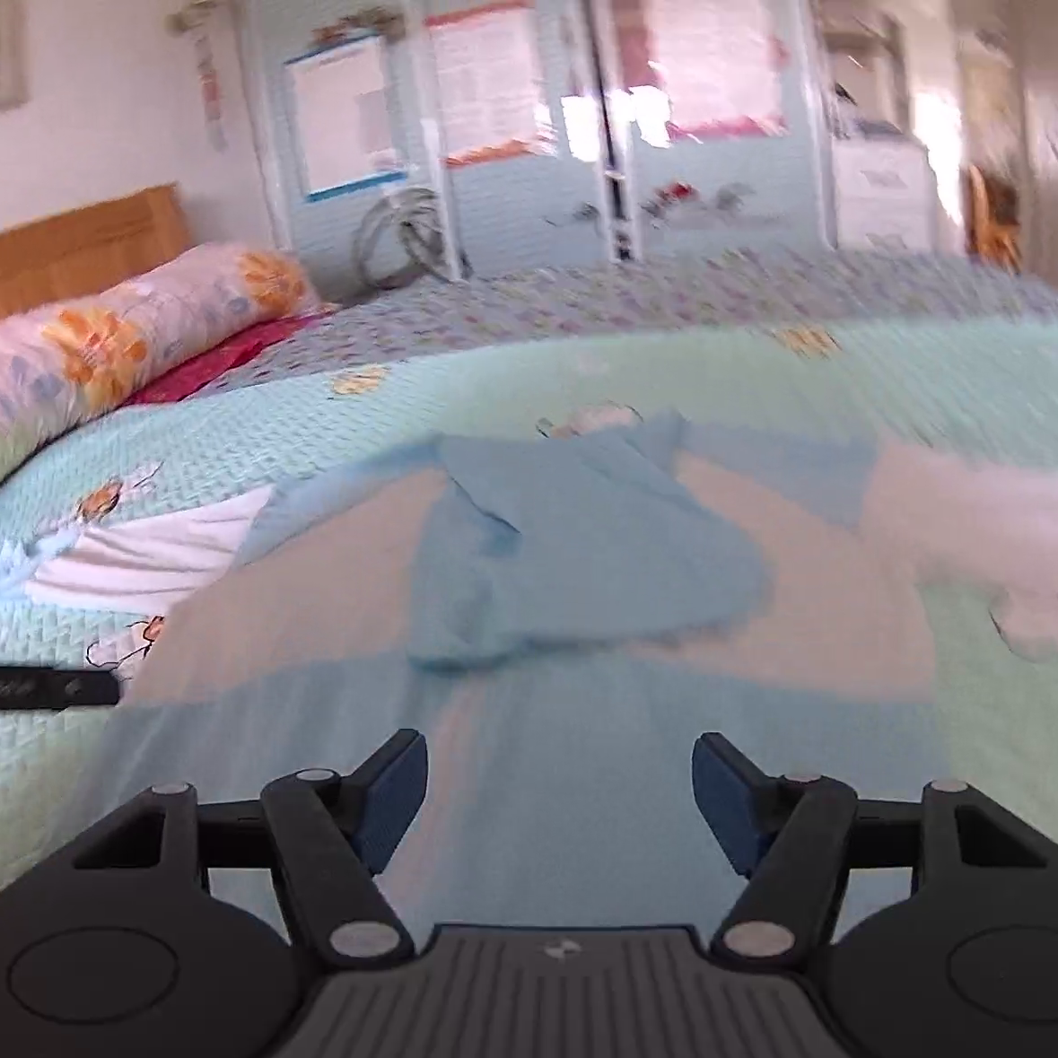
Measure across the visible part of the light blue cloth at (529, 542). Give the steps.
True span: about 18.6 cm
Opposite edges: (415, 556), (724, 519)
Apparent span = sqrt((724 - 415)^2 + (556 - 519)^2) = 311 px
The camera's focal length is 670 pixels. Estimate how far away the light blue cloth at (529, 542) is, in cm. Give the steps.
Distance = focal length * true span / apparent span = 670 * 18.6 / 311 = 40.1 cm
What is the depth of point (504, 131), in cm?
197.0
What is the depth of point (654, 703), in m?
0.28
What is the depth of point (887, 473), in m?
0.41
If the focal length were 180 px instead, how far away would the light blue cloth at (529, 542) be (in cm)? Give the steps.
Distance = focal length * true span / apparent span = 180 * 18.6 / 311 = 10.8 cm
